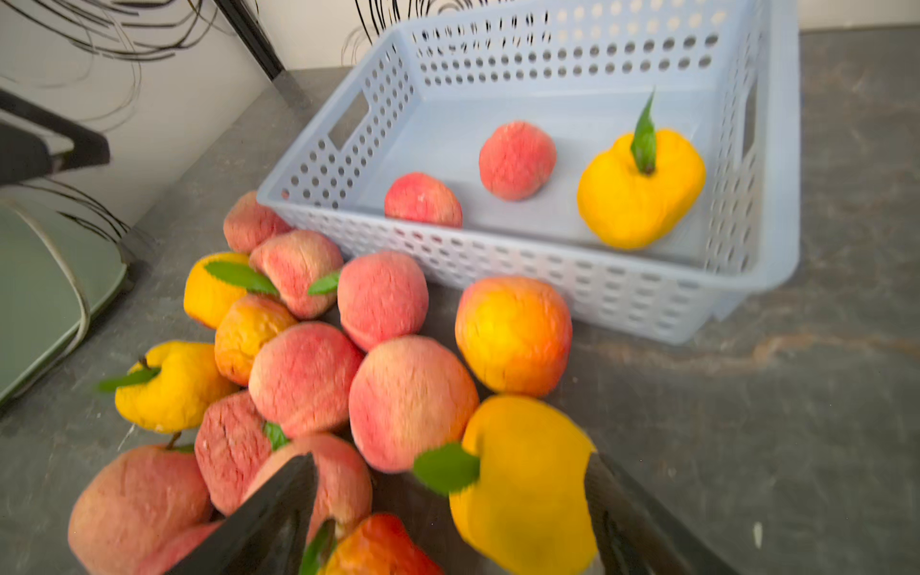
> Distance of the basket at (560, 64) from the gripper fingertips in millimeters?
around 354 millimetres
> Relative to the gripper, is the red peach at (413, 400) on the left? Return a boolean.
true
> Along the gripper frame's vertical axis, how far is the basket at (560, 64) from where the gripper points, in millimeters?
up by 128 millimetres
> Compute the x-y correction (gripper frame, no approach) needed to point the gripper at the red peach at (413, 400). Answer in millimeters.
left by 19 millimetres / down by 30 millimetres
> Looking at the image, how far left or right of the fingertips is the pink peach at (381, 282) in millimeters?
left by 45 millimetres
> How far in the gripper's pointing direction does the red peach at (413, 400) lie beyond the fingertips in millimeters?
around 56 millimetres
